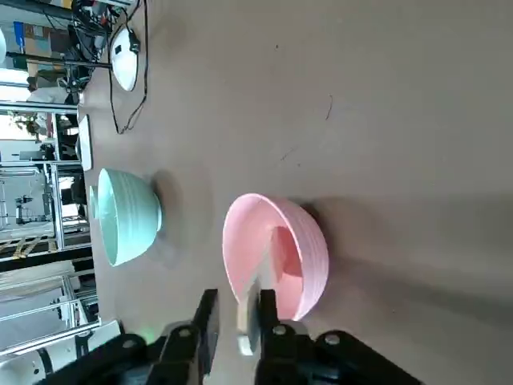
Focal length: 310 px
(1) Are you pointing at the light pink bowl at (255, 214) closely enough that the miss is under 4.5 cm? Reply YES or NO.
Solution: YES
(2) Range to the light pink bowl at (255, 214)? [cm]
Solution: roughly 30.4 cm
